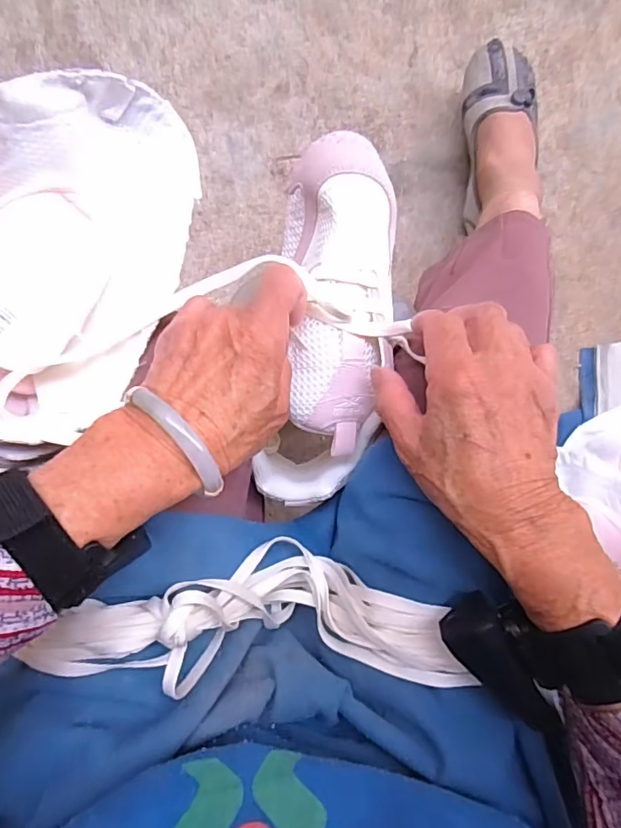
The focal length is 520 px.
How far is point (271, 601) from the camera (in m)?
0.291
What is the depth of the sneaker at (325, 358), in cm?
34.9
